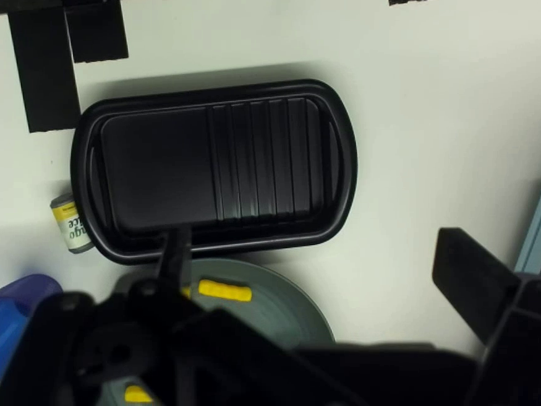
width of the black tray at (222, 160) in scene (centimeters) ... 15.5
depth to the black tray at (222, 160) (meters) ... 0.440
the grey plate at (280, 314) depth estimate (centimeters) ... 47.1
